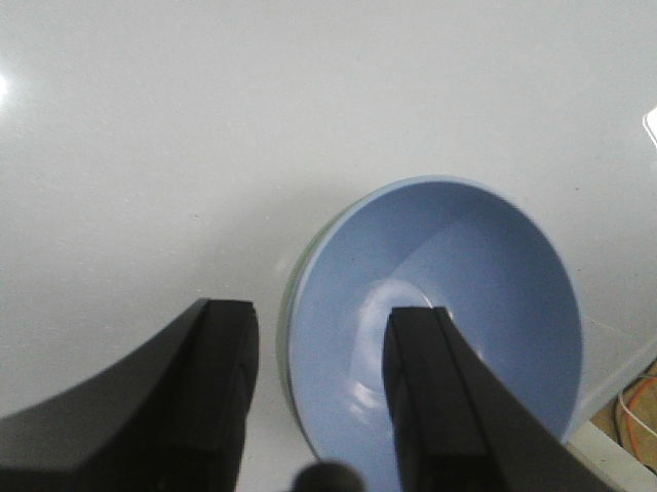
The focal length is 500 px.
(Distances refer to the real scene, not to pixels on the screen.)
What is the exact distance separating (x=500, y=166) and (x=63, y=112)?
9.20 inches

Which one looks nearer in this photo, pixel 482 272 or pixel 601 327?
pixel 482 272

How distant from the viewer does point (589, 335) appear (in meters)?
0.291

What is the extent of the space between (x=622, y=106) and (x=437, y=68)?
0.389 feet

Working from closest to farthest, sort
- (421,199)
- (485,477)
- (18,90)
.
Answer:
(485,477)
(421,199)
(18,90)

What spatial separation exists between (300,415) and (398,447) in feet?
0.289

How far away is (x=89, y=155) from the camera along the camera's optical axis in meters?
0.251

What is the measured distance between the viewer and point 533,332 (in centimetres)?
23.6

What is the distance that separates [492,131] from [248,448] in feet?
0.708

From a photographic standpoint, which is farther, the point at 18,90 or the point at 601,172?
the point at 601,172

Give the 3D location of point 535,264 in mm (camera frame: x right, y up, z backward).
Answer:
(94, -19, -230)

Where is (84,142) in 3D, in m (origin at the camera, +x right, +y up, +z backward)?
(-0.121, 0.040, -0.251)

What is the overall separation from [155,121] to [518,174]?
0.202 metres

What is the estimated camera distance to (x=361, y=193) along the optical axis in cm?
27.4

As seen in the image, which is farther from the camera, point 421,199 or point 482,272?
point 482,272

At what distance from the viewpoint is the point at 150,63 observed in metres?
0.259

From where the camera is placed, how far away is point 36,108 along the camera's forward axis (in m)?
0.248

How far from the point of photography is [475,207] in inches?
8.97

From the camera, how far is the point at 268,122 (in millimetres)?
268

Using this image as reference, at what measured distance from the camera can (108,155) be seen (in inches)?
9.94

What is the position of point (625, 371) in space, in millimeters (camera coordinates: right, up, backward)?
(171, -86, -294)

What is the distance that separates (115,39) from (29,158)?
73 millimetres

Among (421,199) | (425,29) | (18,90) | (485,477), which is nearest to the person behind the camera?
(485,477)
